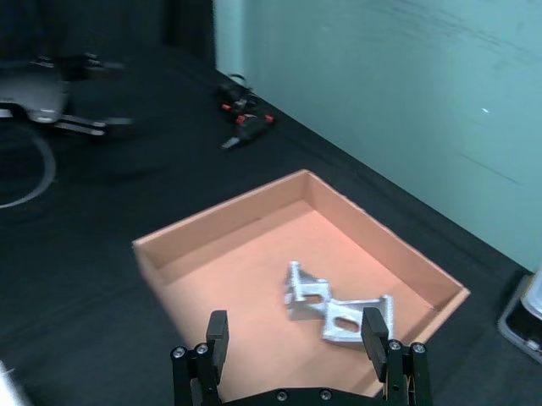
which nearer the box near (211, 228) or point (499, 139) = The box near (211, 228)
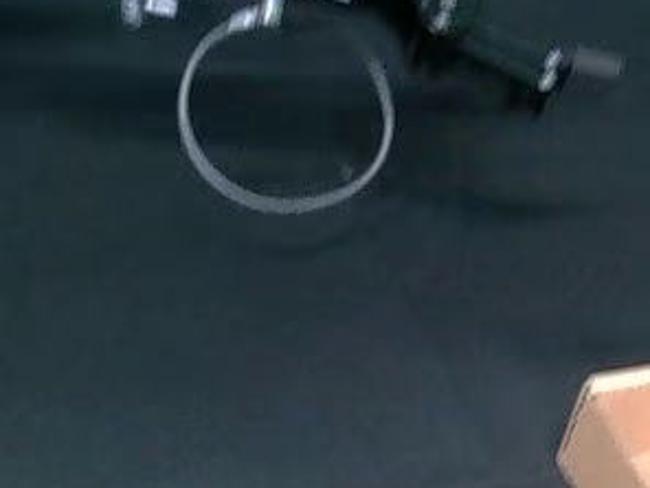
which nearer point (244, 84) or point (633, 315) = Point (633, 315)
